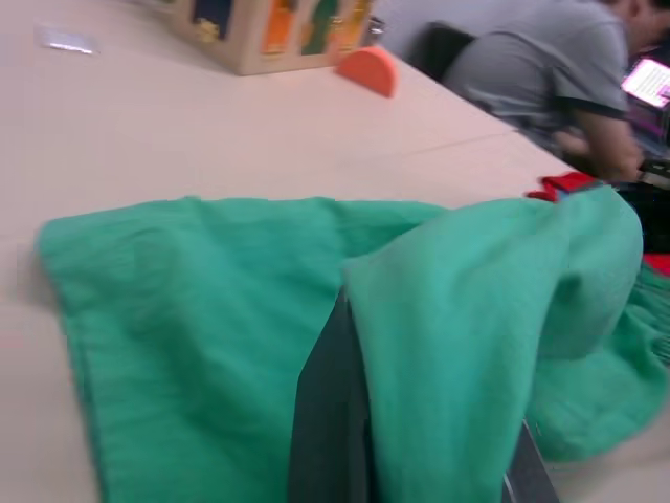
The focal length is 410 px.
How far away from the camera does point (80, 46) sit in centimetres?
38.5

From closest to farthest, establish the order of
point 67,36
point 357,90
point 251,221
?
point 251,221 → point 67,36 → point 357,90

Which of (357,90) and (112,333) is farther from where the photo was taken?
(357,90)

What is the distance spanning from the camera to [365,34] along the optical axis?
1.876 ft

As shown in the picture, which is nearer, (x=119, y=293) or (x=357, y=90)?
(x=119, y=293)

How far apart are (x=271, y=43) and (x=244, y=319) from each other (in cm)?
39.3

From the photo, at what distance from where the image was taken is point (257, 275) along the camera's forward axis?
198mm

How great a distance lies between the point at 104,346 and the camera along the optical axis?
0.157 m

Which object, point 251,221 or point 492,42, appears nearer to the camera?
point 251,221

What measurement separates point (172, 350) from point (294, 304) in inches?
2.30

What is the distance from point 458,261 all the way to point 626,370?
0.219 meters

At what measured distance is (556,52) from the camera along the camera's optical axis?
0.943 metres

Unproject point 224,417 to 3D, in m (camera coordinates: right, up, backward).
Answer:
(-0.037, -0.057, -0.141)

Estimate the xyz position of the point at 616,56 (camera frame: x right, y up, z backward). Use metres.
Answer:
(0.643, 0.443, -0.918)

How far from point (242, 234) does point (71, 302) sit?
3.10 inches

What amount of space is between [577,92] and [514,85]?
13.9 centimetres

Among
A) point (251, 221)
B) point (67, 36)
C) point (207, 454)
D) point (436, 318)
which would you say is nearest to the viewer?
point (436, 318)

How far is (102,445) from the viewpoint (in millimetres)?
145

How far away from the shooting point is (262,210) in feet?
0.718

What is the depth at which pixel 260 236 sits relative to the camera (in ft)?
0.688

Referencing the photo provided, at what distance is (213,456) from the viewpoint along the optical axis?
0.136m

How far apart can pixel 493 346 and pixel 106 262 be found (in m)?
0.166

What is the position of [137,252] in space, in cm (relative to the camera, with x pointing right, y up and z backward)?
(-8.4, 0.0, -17.8)
